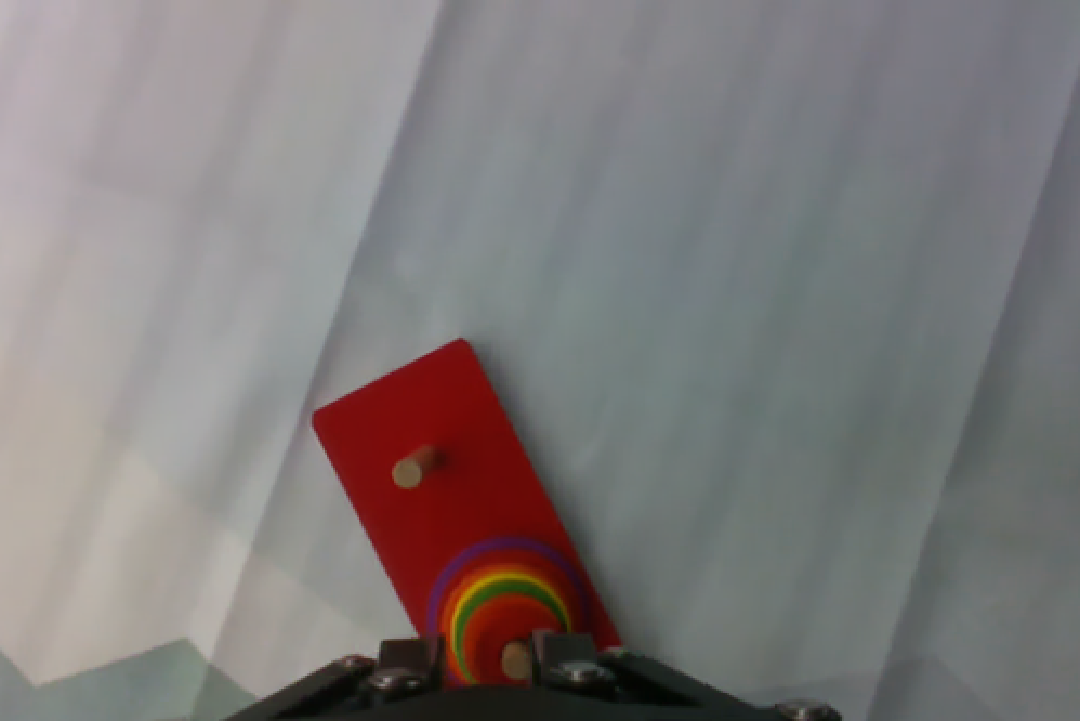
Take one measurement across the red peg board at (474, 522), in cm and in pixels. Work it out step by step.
Physical span: about 5.8 cm
Edge pixels: (385, 568), (542, 489)
Span in the image = sqrt((542 - 385)^2 + (568 - 489)^2) = 176 px
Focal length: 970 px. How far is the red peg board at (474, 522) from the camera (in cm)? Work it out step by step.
Distance = focal length * physical span / span in the image = 970 * 5.8 / 176 = 32.0 cm
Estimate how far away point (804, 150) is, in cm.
34.0
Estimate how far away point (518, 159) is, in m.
0.337
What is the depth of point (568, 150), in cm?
33.7
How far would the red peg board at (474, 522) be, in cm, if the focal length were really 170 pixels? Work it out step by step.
Distance = focal length * physical span / span in the image = 170 * 5.8 / 176 = 5.6 cm
